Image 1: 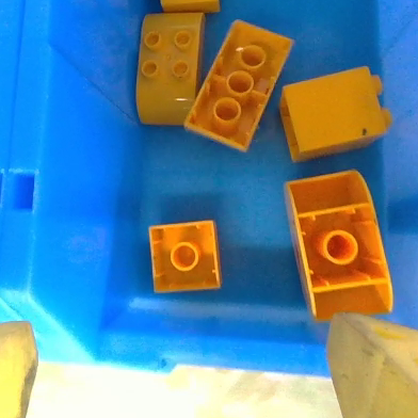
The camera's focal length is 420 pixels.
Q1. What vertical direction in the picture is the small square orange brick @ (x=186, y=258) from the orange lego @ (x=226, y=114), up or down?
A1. Down

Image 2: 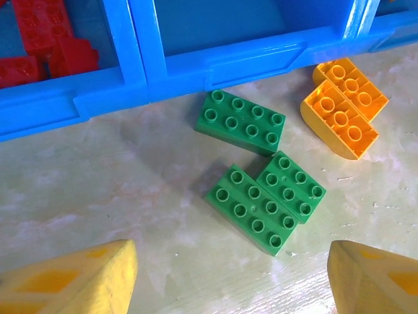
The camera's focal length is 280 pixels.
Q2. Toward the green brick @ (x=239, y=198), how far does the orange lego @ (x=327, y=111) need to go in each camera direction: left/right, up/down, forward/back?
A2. Left 7.2 cm, then down 6.4 cm, then back 3.0 cm

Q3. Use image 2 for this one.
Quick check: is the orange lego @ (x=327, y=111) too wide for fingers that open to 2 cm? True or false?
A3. True

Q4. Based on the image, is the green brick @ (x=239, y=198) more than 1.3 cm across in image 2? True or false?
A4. True

